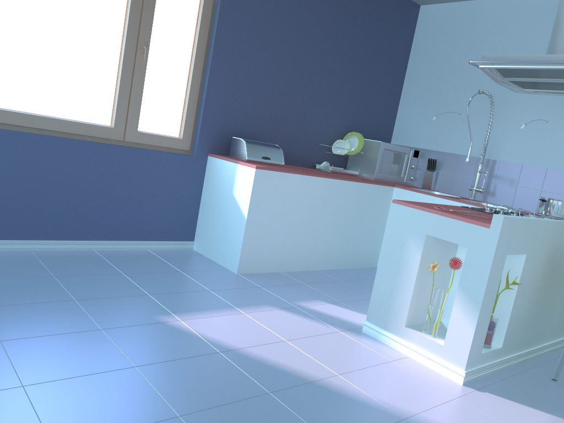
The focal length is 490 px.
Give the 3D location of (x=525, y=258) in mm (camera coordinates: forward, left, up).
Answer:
(2413, -1204, -230)

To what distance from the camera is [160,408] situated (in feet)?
5.36

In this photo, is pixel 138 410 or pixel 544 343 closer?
pixel 138 410

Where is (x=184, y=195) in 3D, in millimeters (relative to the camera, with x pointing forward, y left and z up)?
(3630, 722, 117)

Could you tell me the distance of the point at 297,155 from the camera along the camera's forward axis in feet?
13.9

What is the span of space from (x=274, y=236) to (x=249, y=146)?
2.22 feet

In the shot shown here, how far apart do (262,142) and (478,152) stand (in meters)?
1.98

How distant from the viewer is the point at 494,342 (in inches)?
98.7

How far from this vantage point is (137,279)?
286 cm

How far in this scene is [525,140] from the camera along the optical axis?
402 centimetres

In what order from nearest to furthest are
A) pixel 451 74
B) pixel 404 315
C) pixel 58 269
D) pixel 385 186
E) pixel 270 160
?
1. pixel 404 315
2. pixel 58 269
3. pixel 270 160
4. pixel 385 186
5. pixel 451 74

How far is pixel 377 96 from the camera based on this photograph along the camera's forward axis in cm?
474

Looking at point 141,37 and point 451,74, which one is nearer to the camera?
point 141,37

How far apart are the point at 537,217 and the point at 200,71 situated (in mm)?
2428

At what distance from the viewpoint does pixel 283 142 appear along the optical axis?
412 centimetres

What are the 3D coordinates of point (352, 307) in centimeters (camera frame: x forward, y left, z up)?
(310, -45, -61)

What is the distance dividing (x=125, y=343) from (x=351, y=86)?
3.25 meters

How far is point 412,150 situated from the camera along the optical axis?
15.4ft

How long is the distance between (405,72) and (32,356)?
4265 millimetres

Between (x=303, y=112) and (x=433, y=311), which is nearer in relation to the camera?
(x=433, y=311)

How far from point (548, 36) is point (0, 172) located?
13.4ft

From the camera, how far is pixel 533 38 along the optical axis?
13.1 ft

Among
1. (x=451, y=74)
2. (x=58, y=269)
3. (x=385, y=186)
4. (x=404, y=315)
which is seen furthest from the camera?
(x=451, y=74)
